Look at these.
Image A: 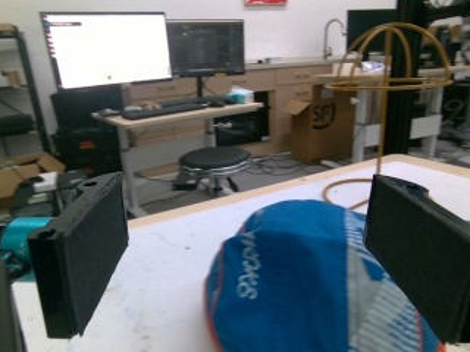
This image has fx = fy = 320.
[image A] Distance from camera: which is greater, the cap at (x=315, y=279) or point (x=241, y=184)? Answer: point (x=241, y=184)
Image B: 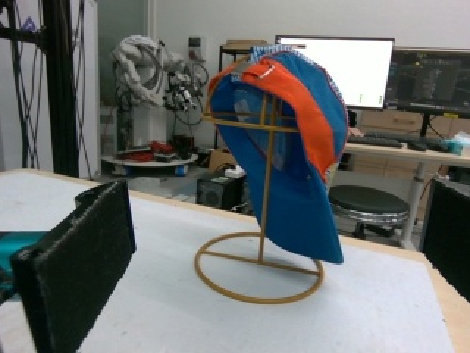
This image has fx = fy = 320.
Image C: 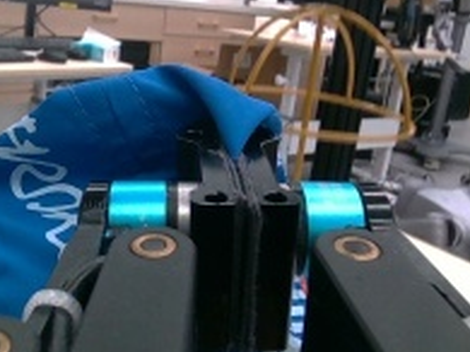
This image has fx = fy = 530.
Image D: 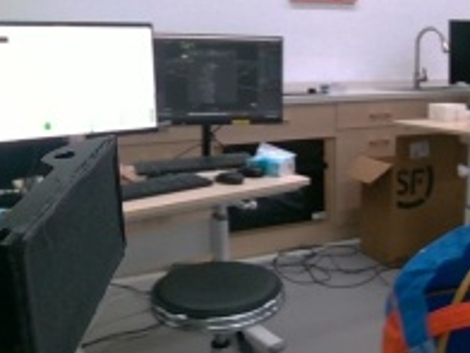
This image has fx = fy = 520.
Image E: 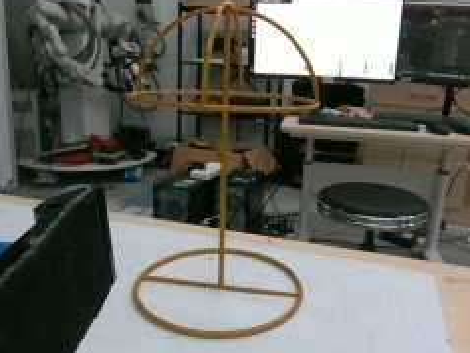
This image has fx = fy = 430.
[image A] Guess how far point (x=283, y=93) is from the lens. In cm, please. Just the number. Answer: 296
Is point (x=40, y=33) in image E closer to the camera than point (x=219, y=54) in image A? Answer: no
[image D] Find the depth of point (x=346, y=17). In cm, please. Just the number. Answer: 336
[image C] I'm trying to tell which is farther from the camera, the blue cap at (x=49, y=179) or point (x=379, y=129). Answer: point (x=379, y=129)
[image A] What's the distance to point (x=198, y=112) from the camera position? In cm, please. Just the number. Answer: 158
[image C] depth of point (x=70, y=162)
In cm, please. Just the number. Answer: 15
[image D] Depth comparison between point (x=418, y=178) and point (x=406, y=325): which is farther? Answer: point (x=418, y=178)
